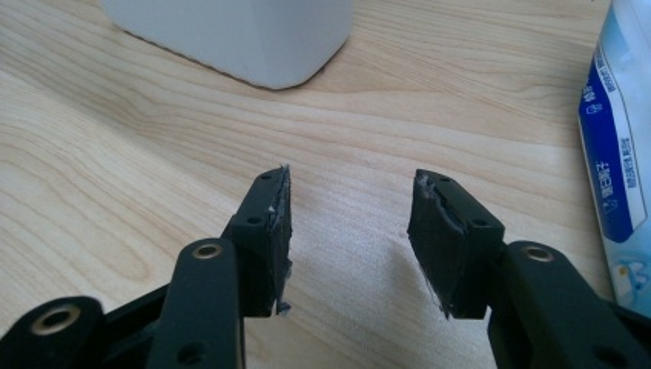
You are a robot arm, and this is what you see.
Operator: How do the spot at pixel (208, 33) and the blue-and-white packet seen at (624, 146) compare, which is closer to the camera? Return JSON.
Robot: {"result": "blue-and-white packet seen at (624, 146)"}
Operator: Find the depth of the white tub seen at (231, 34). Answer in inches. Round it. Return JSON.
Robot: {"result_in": 6}
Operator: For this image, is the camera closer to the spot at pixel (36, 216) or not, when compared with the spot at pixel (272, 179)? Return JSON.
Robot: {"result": false}
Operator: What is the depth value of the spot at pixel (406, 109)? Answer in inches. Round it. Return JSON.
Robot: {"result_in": 6}
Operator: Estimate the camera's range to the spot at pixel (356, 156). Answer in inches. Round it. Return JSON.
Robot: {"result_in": 6}
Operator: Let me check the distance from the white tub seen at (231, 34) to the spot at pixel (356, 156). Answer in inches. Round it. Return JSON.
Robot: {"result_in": 3}
